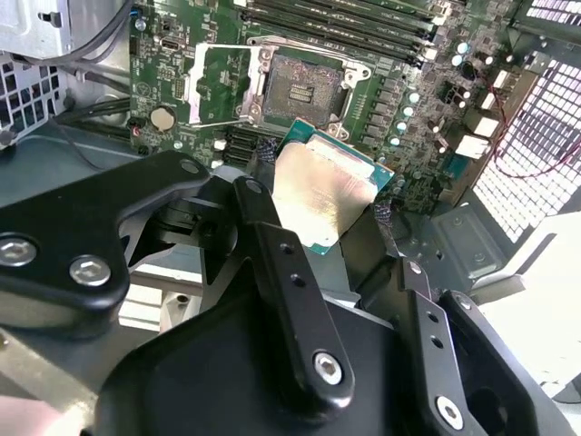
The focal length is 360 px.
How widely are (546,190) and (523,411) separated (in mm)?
200

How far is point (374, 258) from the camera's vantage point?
0.436 ft

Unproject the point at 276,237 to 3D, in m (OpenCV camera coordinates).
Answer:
(-0.003, 0.005, 0.088)

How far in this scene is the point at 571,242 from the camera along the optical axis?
0.723ft

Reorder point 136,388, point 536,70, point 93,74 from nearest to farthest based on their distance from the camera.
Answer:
1. point 136,388
2. point 536,70
3. point 93,74

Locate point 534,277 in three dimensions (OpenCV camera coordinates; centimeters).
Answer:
(16.4, 4.1, 23.8)

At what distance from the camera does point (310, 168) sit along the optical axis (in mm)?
139

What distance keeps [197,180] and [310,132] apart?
5.3cm

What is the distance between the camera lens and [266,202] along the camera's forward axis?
0.349ft

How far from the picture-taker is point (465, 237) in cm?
28.3

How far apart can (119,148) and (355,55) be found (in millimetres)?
228

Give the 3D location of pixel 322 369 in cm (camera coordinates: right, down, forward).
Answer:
(0.6, 2.6, 6.2)

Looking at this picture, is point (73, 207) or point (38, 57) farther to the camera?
point (38, 57)

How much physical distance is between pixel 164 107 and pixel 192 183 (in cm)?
24.5

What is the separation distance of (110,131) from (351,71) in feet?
0.755

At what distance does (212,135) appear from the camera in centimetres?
32.8

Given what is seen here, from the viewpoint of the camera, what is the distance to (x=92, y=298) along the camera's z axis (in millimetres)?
58

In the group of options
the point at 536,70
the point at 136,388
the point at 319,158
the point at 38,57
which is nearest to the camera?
the point at 136,388

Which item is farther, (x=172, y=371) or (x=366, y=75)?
(x=366, y=75)

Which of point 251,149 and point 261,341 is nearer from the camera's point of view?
point 261,341

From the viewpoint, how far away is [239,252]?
0.093 m

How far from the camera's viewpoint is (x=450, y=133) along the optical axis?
31.8 cm

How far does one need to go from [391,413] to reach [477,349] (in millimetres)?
45
